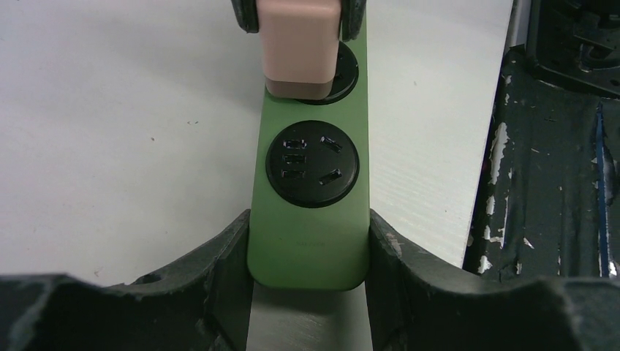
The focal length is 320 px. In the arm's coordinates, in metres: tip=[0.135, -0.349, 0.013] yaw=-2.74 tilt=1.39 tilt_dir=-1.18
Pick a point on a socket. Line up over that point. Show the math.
Socket: pixel (313, 159)
Going straight down, the gripper lands at: (310, 215)
Error right in the image ≈ -0.002 m
Error up in the image ≈ 0.011 m
Image right, in the arm's axes = (cos(yaw), sin(yaw)) = (cos(-2.74), sin(-2.74)) = (-0.920, -0.391)
Image up, in the arm's axes = (-sin(yaw), cos(yaw)) = (0.391, -0.920)
Move = error right × image right + error up × image up = -0.002 × (-0.920, -0.391) + 0.011 × (0.391, -0.920) = (0.006, -0.009) m
New position = tip + move = (0.135, -0.349) + (0.006, -0.009) = (0.141, -0.358) m
Distance to move = √(0.006² + (-0.009)²) = 0.011 m
Lined up already (within 0.02 m)? 0.011 < 0.02, so yes
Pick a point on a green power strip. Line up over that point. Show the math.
Green power strip: pixel (308, 241)
Going straight down, the gripper lands at: (310, 215)
Error right in the image ≈ -0.003 m
Error up in the image ≈ -0.020 m
Image right, in the arm's axes = (cos(yaw), sin(yaw)) = (cos(-2.74), sin(-2.74)) = (-0.920, -0.391)
Image up, in the arm's axes = (-sin(yaw), cos(yaw)) = (0.391, -0.920)
Move = error right × image right + error up × image up = -0.003 × (-0.920, -0.391) + (-0.020) × (0.391, -0.920) = (-0.005, 0.020) m
New position = tip + move = (0.135, -0.349) + (-0.005, 0.020) = (0.130, -0.329) m
Distance to move = √((-0.005)² + 0.020²) = 0.021 m
Lined up already (within 0.02 m)? 0.021 ≥ 0.02, so no
